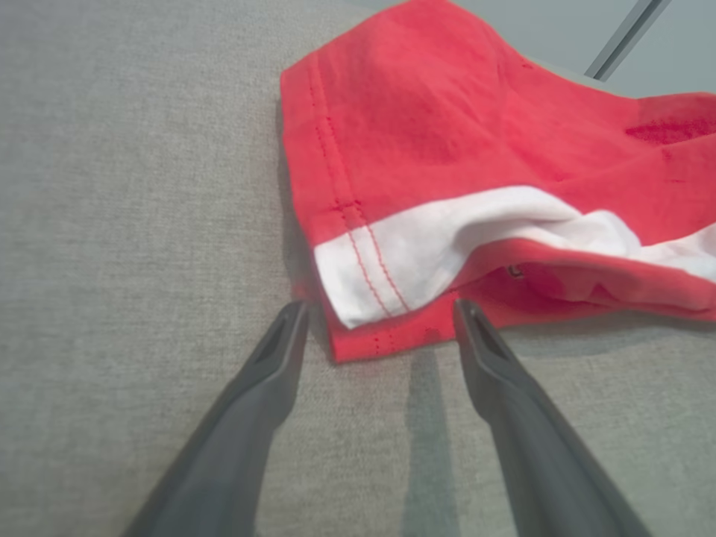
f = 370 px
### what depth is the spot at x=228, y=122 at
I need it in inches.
approx. 6.0in

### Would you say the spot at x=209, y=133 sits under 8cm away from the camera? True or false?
false

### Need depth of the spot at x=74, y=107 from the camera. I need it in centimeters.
approx. 13.7cm

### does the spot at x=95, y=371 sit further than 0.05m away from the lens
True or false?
true

